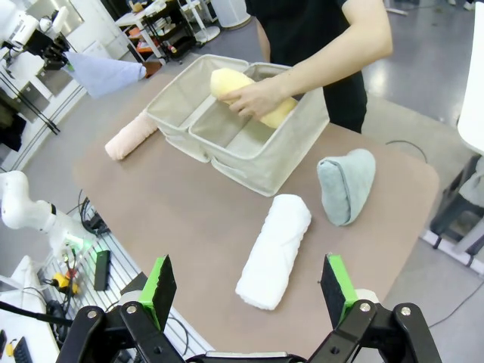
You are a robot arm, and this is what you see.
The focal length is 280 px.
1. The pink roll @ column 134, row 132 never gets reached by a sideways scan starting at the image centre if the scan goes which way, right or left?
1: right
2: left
1
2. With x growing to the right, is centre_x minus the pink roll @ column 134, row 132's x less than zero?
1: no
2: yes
1
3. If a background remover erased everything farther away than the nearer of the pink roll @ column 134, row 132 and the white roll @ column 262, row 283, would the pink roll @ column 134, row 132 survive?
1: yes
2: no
2
